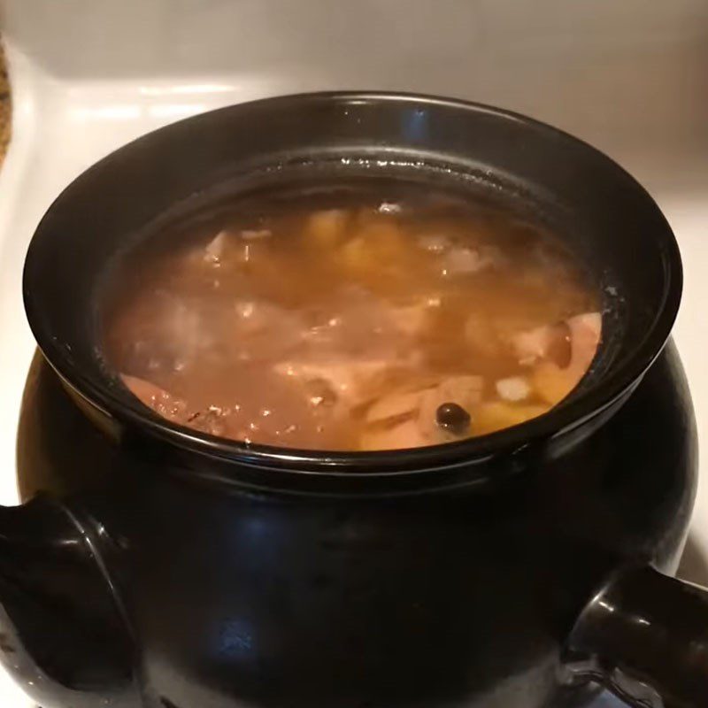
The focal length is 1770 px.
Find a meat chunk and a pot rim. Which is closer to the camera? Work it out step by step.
Meat chunk: at (418, 414), depth ≈ 62.8 cm
Pot rim: at (381, 458), depth ≈ 53.4 cm
Compare the depths: 53.4 < 62.8
Closer to the camera: pot rim
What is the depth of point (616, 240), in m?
0.660
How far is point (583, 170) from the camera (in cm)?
69.0
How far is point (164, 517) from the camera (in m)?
0.567
